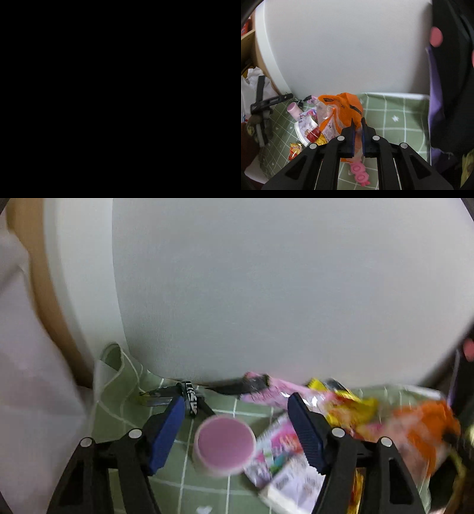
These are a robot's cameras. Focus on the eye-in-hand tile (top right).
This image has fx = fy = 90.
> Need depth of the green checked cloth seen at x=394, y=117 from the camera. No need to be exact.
185 millimetres
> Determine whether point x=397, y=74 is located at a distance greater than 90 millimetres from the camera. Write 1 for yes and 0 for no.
1
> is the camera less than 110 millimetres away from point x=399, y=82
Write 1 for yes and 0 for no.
0
